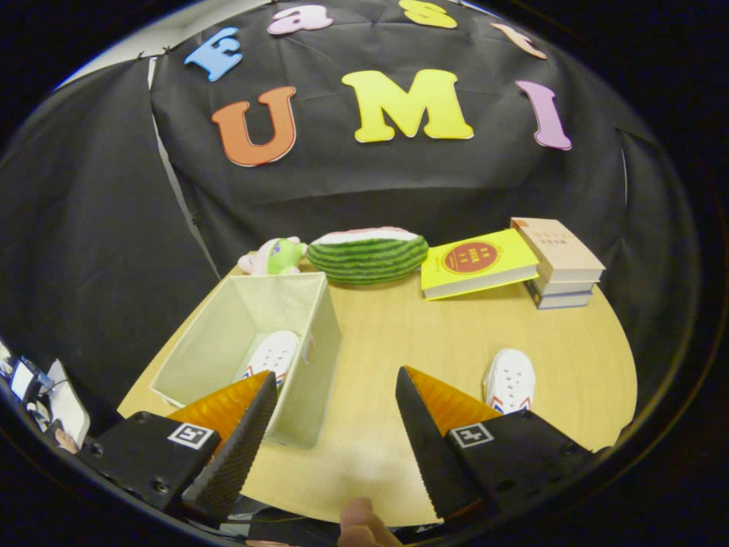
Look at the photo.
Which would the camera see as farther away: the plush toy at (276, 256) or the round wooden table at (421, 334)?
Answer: The plush toy
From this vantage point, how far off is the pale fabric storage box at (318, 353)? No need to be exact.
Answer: Approximately 0.34 meters
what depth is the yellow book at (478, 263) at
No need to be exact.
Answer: Approximately 0.53 meters
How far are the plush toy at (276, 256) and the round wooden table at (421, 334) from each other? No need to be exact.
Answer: Approximately 0.40 meters
